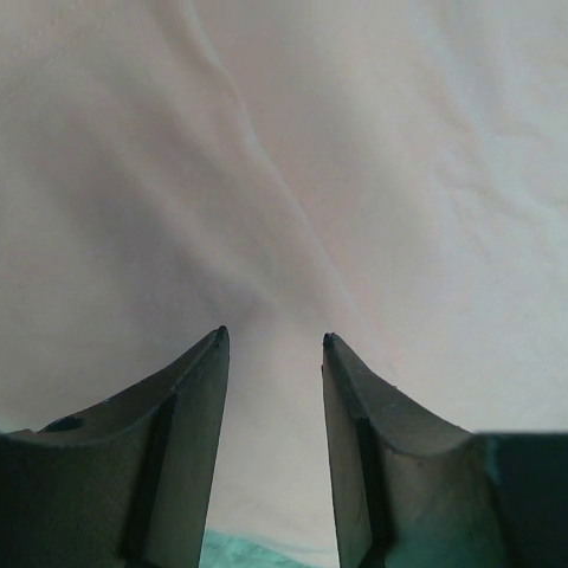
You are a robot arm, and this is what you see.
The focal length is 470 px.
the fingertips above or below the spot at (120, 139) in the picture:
Below.
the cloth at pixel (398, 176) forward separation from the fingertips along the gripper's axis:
89 mm.
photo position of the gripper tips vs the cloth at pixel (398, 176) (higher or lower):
Lower.
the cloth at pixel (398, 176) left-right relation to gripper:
Right.
